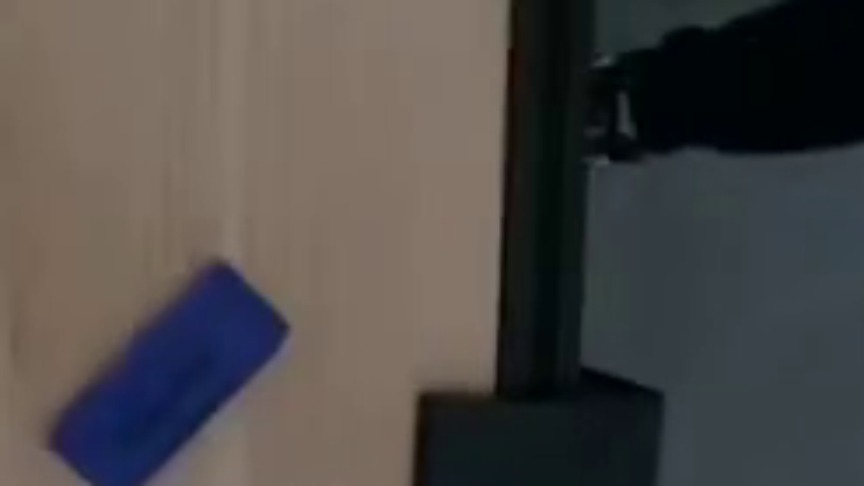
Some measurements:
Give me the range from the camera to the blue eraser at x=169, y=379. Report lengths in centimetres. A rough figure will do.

That's 22 centimetres.

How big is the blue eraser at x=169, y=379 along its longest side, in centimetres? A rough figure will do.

Looks like 5 centimetres.

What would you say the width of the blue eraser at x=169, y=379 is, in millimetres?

roughly 22 millimetres

